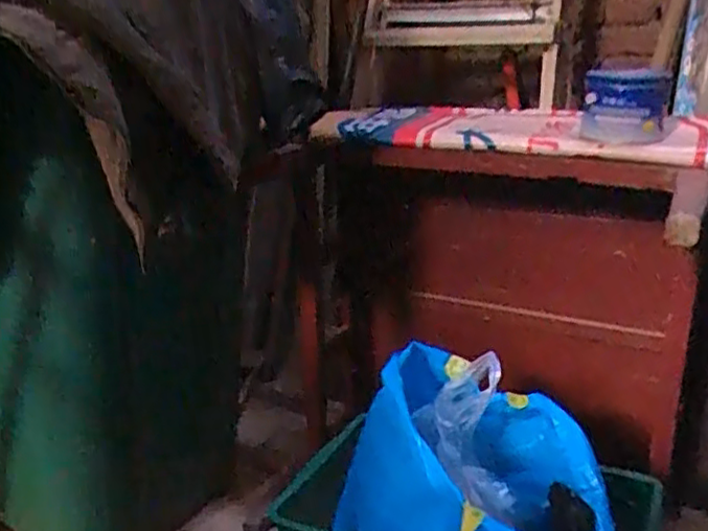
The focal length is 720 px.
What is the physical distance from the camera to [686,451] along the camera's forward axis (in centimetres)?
136.1

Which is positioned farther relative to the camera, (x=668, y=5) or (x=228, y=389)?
(x=228, y=389)

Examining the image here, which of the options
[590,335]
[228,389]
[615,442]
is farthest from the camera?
[228,389]

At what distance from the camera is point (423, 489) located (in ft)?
2.618

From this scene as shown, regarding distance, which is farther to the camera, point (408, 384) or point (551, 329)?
point (551, 329)

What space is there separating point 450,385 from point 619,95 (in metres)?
0.458

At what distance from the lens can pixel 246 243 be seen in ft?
5.447

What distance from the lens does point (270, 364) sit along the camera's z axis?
1.807 m

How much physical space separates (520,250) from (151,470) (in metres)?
0.899

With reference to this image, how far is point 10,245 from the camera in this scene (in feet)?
3.386

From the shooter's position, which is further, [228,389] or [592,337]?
[228,389]

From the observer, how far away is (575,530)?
75.0cm

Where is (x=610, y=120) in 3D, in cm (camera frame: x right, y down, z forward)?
(35.4, -20.0, 98.9)

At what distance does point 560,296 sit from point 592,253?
0.150m

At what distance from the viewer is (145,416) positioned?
5.100 feet

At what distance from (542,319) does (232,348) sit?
83.2 cm

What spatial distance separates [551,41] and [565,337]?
63.6 cm

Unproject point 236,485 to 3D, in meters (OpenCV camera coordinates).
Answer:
(-0.240, 0.451, 1.466)

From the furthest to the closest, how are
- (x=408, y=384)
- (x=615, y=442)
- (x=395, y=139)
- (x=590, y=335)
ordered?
(x=615, y=442) > (x=590, y=335) > (x=395, y=139) > (x=408, y=384)

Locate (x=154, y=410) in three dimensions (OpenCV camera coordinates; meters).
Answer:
(-0.450, 0.327, 1.615)

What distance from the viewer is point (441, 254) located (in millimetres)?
1381

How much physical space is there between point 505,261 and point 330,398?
1.970ft

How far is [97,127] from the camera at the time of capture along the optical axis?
79.8 cm
